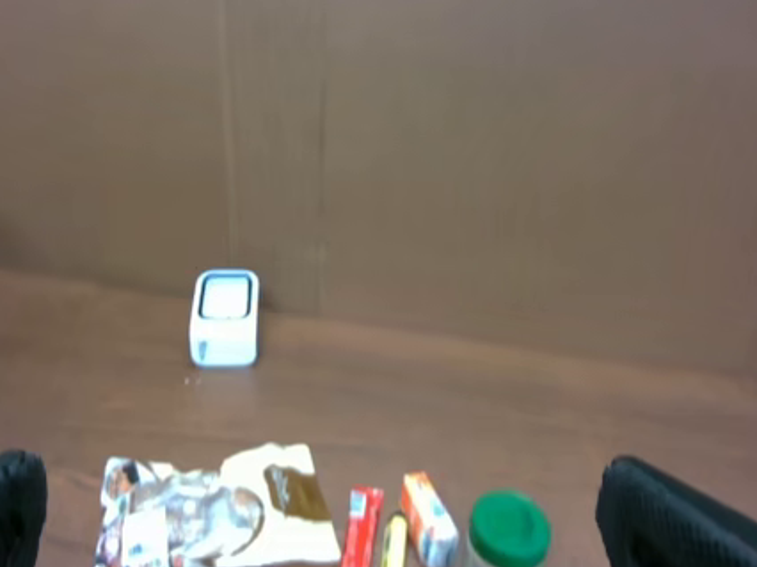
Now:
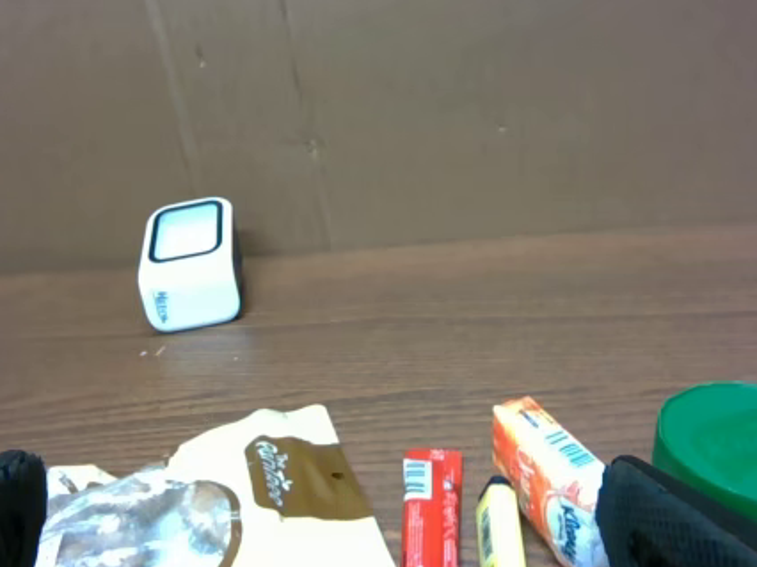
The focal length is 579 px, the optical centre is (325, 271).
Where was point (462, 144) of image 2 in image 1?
[424, 270]
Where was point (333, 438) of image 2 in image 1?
[311, 469]
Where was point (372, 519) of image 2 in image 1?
[330, 523]
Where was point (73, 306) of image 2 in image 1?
[126, 325]
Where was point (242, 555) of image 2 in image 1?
[262, 534]
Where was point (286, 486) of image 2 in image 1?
[287, 498]
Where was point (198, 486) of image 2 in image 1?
[238, 490]
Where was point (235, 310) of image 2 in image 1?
[252, 359]
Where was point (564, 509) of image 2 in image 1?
[426, 537]
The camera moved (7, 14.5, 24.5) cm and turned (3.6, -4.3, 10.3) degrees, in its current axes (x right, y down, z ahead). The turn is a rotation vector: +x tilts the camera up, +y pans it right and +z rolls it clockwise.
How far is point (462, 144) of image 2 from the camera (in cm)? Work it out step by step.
Match in image 1: (424, 270)
Lens distortion: small
Without the rotation = (424, 270) rotated by (-3.6, 4.3, -10.3) degrees = (471, 285)
Shift in y = 285 - 144 = 141 px
Pixels from centre = 285 - 271 = 14 px
Depth = (focal length × move down - pixels from centre × move ahead) / shift = (579 × 14.5 - 14 × 24.5) / 141 = (8395.5 - 343) / 141 = 8052.5 / 141 = 57.1 cm
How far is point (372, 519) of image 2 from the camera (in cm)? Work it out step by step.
Match in image 1: (330, 523)
Lens distortion: small
Without the rotation = (330, 523) rotated by (-3.6, 4.3, -10.3) degrees = (424, 560)
Shift in x = 424 - 372 = 52 px
Pixels from centre = 424 - 325 = 99 px
Depth = (focal length × move right - pixels from centre × move ahead) / shift = (579 × 7 - 99 × 24.5) / 52 = (4053 - 2425.5) / 52 = 1627.5 / 52 = 31.3 cm
